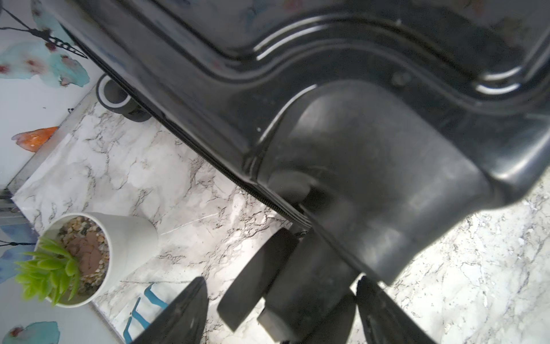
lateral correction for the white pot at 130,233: Left.
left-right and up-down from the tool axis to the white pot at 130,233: Left by 179 millimeters, then down by 78 millimeters.
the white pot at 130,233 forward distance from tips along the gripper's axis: 117 millimeters.
